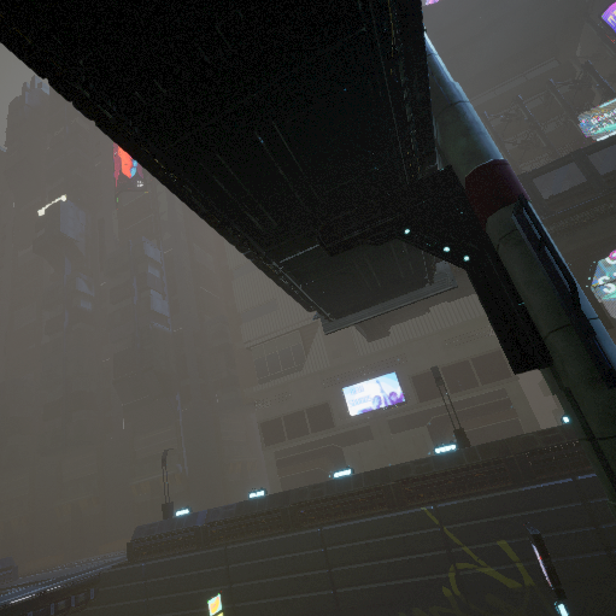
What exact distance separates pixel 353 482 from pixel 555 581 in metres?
9.32

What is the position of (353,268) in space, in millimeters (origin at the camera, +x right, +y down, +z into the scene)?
(1457, -1283, 12850)

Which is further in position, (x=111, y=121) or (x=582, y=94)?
(x=582, y=94)

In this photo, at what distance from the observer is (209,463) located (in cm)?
4016

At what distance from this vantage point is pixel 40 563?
42.7 meters

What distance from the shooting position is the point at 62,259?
183ft

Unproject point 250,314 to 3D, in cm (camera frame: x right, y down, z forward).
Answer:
(-684, 75, 4442)

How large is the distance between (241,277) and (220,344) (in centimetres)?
887

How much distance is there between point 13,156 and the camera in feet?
229

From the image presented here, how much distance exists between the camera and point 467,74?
3860 cm

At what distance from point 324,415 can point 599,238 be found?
25098 mm

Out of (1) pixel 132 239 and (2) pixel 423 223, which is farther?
(1) pixel 132 239

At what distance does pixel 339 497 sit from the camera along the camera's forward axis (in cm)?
2085

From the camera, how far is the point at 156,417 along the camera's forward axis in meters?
43.1

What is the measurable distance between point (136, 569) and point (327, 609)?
12.4m

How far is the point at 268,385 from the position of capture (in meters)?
40.4

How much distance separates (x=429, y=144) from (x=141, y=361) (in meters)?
41.3

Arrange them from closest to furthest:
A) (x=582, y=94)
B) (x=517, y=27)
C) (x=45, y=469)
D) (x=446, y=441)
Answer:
(x=446, y=441), (x=582, y=94), (x=517, y=27), (x=45, y=469)

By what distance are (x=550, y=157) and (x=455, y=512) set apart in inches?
1095

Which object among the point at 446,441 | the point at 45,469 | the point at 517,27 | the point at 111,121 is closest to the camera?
the point at 111,121

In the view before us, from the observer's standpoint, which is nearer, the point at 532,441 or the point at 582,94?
the point at 532,441

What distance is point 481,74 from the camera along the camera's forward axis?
38.4m

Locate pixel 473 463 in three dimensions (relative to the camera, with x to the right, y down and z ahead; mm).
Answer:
(8040, 7666, 19233)
